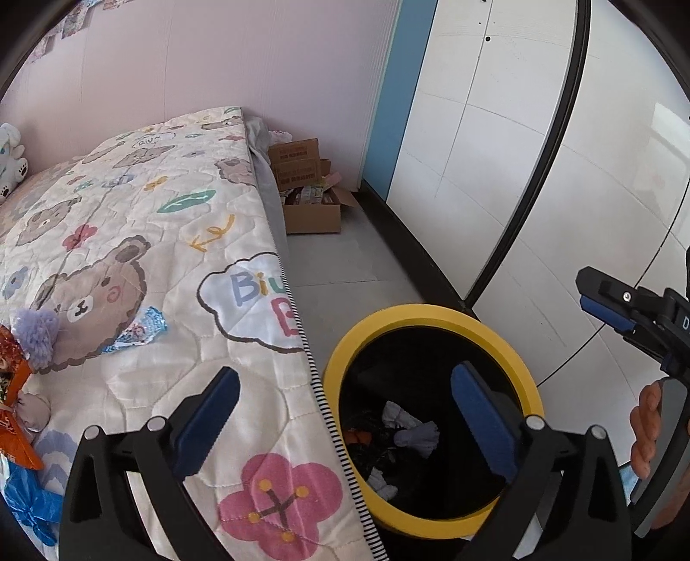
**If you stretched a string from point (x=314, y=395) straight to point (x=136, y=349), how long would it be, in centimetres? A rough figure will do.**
17 centimetres

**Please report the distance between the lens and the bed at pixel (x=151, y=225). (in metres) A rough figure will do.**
0.32 metres

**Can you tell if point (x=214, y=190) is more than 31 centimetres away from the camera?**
yes

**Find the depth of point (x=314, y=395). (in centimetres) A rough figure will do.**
20 centimetres

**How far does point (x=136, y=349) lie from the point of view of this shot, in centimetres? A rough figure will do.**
18 centimetres

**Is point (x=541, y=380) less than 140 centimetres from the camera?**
yes

